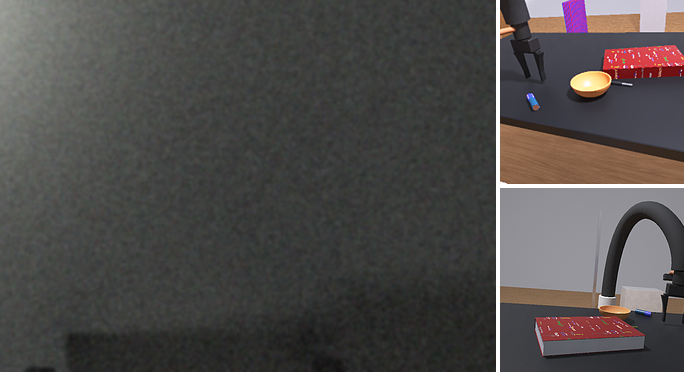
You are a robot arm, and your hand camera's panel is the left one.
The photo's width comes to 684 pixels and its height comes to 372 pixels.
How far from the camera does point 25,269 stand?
16.3 centimetres

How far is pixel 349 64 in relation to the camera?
0.147 m

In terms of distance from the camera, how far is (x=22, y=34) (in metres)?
0.138

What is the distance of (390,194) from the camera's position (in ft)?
0.530

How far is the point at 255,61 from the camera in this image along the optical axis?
0.475 feet
